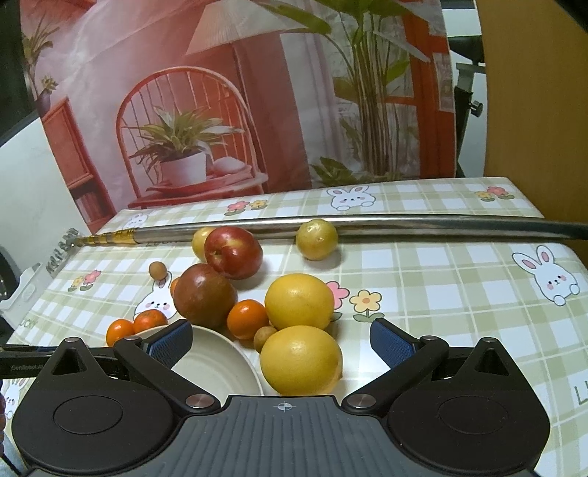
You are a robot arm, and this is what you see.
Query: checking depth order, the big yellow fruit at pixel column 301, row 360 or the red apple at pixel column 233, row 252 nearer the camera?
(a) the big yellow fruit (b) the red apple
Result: (a)
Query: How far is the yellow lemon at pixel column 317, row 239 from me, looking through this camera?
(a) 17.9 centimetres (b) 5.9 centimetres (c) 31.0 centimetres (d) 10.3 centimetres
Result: (c)
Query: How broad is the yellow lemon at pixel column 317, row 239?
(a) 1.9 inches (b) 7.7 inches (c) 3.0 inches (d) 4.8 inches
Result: (a)
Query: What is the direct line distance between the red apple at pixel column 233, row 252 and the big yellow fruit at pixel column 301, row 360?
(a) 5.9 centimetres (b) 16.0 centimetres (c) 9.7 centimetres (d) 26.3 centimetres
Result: (b)
